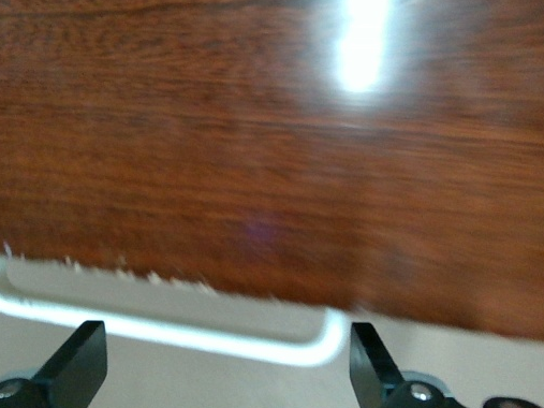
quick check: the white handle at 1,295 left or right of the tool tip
Left.
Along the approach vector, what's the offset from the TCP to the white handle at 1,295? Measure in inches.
0.7in.
